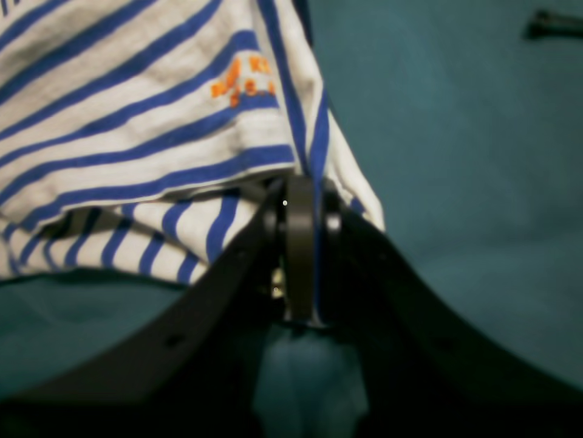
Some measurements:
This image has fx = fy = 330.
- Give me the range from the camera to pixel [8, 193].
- 164 mm
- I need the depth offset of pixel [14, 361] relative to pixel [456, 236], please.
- 91 mm
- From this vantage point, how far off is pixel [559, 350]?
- 98 mm
